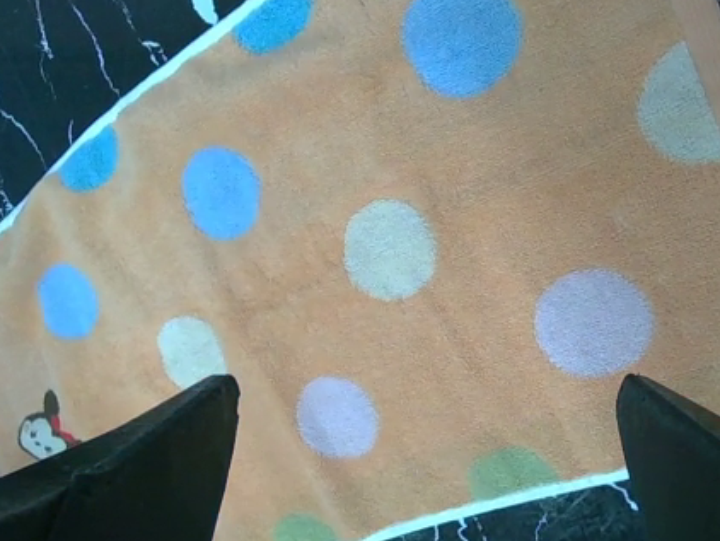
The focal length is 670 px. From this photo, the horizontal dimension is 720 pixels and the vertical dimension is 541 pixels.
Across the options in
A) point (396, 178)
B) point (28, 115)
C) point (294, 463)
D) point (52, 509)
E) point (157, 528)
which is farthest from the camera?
point (28, 115)

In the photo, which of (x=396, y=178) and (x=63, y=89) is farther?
(x=63, y=89)

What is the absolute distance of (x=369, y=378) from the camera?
31.1cm

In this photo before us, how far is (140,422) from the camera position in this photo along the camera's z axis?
0.117 metres

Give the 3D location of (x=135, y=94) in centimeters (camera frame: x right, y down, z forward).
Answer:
(-10.5, -8.3, 33.3)

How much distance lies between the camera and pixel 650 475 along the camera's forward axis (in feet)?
0.393

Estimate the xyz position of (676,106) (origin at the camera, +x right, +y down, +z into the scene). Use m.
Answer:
(0.109, -0.057, 0.222)

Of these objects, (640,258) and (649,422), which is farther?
(640,258)

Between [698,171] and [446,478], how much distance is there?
6.90 inches

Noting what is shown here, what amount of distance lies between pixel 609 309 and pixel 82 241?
0.276 meters

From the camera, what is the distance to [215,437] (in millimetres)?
136

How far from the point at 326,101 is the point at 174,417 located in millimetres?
193

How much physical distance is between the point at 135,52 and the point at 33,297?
0.544 ft

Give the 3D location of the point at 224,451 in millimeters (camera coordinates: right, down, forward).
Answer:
(-28, 38, 143)

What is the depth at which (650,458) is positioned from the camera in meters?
0.120

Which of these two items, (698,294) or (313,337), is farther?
(313,337)

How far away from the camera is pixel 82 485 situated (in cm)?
8.9

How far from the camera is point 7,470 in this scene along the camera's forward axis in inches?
18.37

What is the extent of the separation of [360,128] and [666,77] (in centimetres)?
12.0

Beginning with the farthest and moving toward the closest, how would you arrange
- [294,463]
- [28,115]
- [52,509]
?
[28,115]
[294,463]
[52,509]

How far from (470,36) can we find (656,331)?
0.431 ft

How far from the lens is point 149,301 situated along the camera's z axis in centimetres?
36.6

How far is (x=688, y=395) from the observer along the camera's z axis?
0.798 feet
